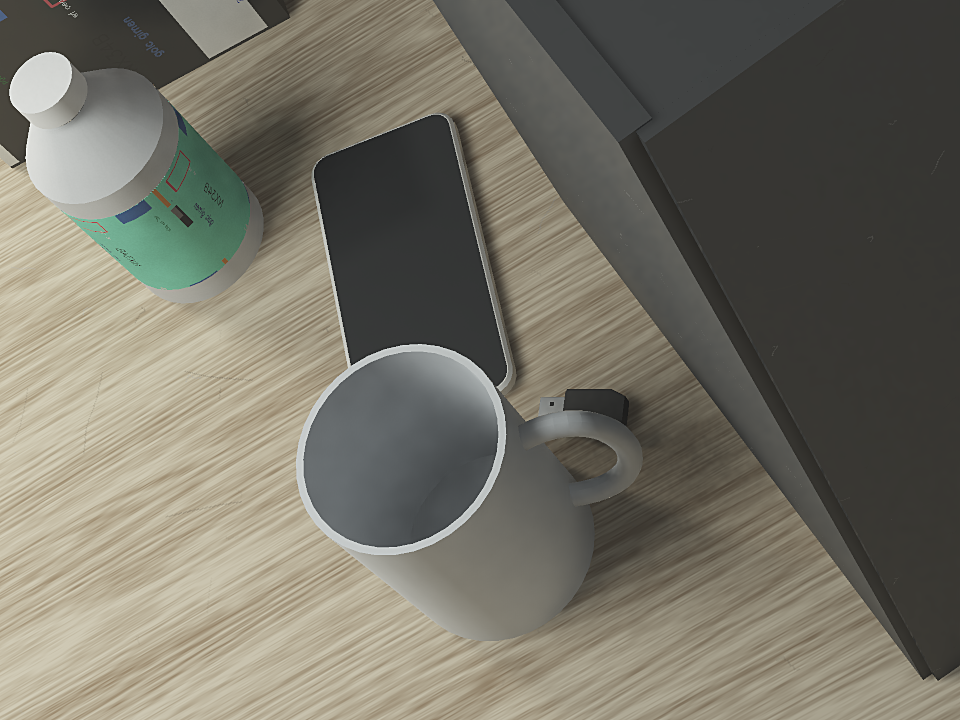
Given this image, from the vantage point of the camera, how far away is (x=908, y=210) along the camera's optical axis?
18.65 inches

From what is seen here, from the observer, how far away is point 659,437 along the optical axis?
2.727 ft

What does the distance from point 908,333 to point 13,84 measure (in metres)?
0.46

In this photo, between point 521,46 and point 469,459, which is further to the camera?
point 469,459

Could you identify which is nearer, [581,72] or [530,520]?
[581,72]

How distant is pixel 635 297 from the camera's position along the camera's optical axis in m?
0.86

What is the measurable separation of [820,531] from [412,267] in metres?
0.26

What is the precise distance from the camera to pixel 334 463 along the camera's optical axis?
30.69 inches

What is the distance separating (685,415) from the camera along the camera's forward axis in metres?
0.83

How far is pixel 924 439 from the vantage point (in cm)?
57.8

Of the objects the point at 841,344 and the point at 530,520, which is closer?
the point at 841,344

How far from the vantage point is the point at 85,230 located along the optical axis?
2.924 ft

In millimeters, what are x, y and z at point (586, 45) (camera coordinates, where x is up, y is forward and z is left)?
(66, 414, -22)

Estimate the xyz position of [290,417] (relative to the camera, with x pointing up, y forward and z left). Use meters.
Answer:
(-0.026, 0.899, 0.086)

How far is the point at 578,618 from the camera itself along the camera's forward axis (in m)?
0.81

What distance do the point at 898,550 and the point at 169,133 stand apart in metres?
0.39

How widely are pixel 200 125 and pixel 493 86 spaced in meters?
0.26

